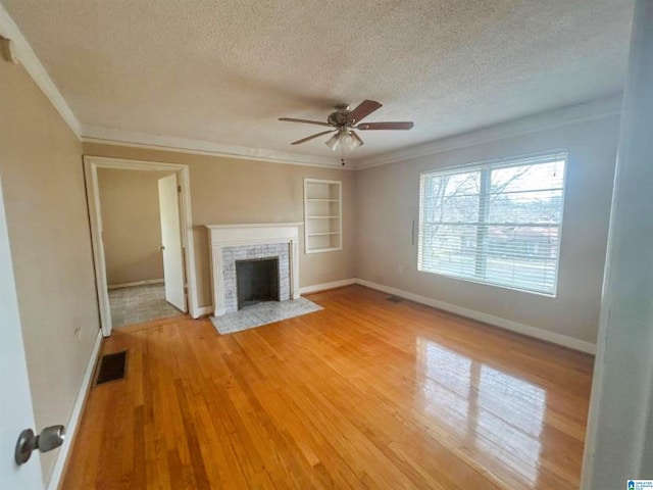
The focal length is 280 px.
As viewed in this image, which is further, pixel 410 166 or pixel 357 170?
pixel 357 170

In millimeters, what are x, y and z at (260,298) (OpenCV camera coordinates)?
(-1079, 878, 4598)

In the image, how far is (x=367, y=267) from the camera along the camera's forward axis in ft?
17.6

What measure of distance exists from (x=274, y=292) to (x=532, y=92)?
3.98 meters

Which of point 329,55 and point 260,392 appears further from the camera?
point 260,392

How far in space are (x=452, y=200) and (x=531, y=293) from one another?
1492 millimetres

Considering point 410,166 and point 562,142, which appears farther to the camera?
point 410,166

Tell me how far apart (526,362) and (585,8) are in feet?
8.84

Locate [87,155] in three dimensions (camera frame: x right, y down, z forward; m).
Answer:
(-2.68, -1.00, 3.14)

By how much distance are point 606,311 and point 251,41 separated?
6.46 ft

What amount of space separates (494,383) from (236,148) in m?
4.09

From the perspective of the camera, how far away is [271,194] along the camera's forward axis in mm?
4477

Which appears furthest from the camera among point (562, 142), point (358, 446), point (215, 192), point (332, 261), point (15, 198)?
point (332, 261)

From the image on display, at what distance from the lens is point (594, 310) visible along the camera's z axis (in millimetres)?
2779

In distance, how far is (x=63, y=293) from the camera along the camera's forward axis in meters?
2.01

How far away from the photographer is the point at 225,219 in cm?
407

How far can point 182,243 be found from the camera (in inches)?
151

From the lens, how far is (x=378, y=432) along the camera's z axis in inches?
73.1

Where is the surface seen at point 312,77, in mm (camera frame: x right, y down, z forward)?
(-100, -1220, 2039)

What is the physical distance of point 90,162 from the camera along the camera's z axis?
124 inches

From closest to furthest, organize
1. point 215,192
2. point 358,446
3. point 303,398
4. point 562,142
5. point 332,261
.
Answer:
point 358,446, point 303,398, point 562,142, point 215,192, point 332,261

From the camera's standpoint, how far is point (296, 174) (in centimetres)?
469

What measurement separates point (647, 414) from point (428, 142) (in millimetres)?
4112
